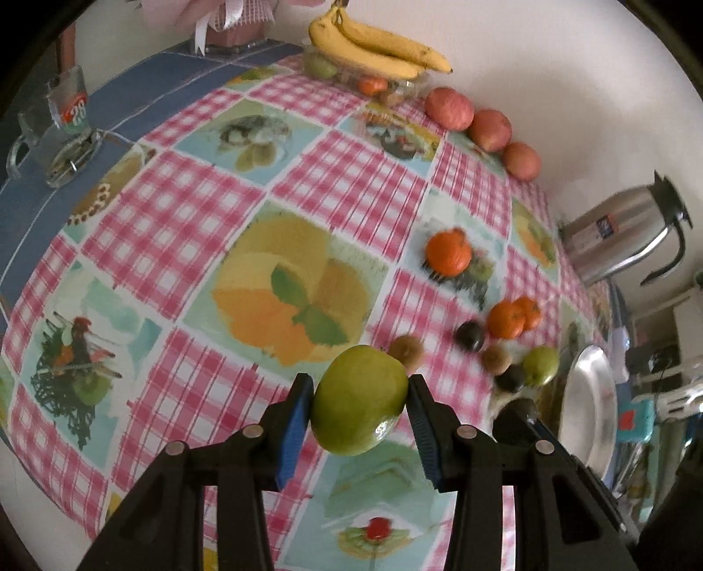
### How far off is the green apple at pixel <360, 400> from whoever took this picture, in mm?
~101 mm

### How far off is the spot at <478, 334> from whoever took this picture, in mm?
~204 mm

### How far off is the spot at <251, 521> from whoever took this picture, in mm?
~43 mm

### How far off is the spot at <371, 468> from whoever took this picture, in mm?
~162 mm

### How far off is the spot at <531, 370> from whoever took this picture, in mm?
~218 mm

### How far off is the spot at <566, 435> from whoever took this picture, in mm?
~241 mm

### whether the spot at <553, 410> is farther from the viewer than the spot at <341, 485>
Yes

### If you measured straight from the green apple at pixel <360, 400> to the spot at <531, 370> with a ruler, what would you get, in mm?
~207 mm

